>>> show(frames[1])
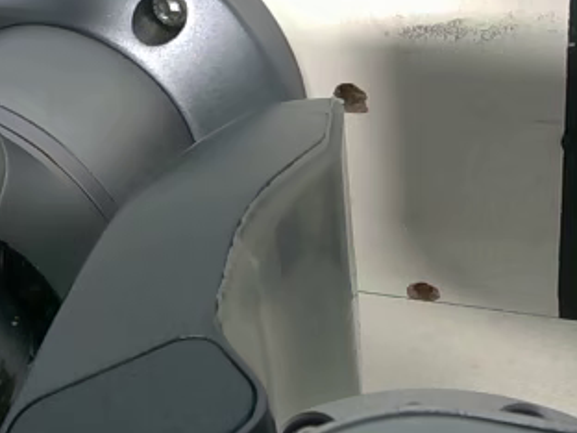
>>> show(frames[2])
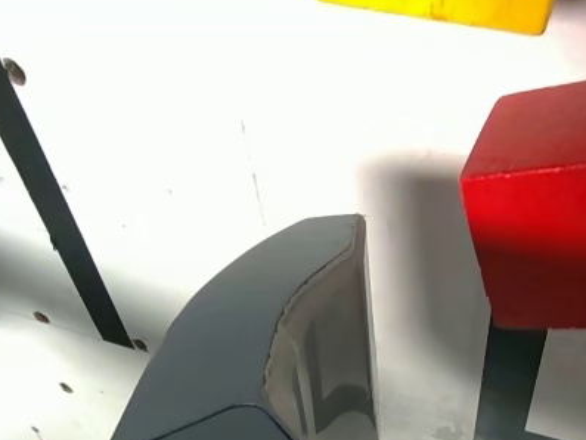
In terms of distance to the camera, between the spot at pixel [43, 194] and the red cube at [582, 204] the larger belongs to the spot at pixel [43, 194].
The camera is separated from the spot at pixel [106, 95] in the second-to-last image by 6.3 in.
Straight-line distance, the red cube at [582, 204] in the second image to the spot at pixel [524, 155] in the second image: 0.6 in.
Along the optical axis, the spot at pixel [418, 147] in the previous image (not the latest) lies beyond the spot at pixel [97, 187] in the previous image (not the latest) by 1.4 in.
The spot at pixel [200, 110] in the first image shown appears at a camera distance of 6.9 in.
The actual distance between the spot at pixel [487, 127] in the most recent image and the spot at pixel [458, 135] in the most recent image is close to 1.0 in.
